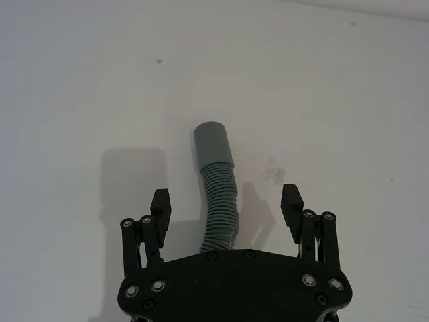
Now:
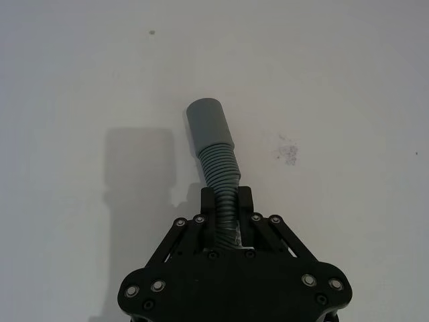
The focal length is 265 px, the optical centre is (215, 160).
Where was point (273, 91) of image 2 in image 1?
[265, 118]
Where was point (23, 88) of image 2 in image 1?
[40, 104]
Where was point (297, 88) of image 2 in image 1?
[287, 116]
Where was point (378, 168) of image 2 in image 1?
[357, 192]
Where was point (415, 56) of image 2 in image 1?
[393, 93]
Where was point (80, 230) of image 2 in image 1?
[84, 236]
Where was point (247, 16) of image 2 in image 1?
[244, 51]
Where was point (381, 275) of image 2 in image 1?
[357, 290]
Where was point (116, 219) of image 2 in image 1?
[117, 227]
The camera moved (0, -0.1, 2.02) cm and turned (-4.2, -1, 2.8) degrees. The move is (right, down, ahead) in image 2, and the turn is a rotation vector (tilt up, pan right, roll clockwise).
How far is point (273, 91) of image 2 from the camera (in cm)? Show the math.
Same point in image 1: (265, 118)
Lens distortion: small
Corrected for the turn = (265, 118) rotated by (4.2, 1, -2.8) degrees = (268, 95)
Shift in x = 268 - 273 = -5 px, too small to triangulate
Depth ≈ 21.6 cm
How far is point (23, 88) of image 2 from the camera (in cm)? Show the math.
Same point in image 1: (40, 104)
Lens distortion: small
Corrected for the turn = (40, 104) rotated by (4.2, 1, -2.8) degrees = (41, 93)
Shift in x = 41 - 23 = 18 px
Pixels from centre = 41 - 215 = -174 px
Depth = (focal length · move right - pixels from centre · move ahead) / shift = (265 · 0 - (-174) · 2.02) / 18 = (0 - (-351.48)) / 18 = 351.48 / 18 = 19.5 cm
